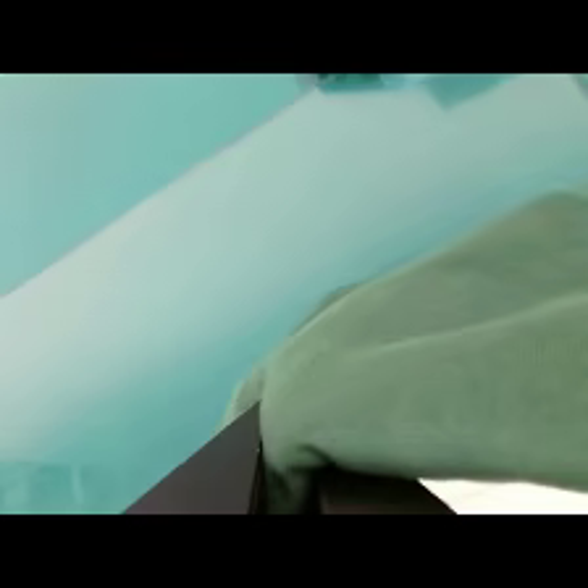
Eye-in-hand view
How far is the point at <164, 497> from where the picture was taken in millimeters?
110 mm.

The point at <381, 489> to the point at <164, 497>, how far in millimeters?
42 mm.

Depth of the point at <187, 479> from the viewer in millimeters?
116 mm.

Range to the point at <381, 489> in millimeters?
118 mm.

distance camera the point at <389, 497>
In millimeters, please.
114 mm.

